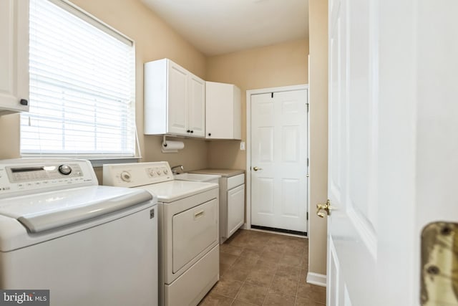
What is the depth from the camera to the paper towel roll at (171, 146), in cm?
249.2
